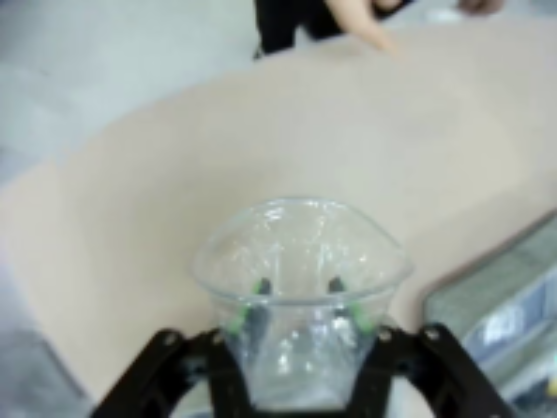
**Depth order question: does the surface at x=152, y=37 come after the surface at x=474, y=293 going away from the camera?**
yes

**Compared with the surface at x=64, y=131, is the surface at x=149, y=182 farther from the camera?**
no

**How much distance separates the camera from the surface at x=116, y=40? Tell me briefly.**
Somewhere near 99.2 cm.

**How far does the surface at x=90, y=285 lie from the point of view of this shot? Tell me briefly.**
Looks like 29.5 cm.

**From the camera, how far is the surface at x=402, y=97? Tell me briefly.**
28.0 cm.

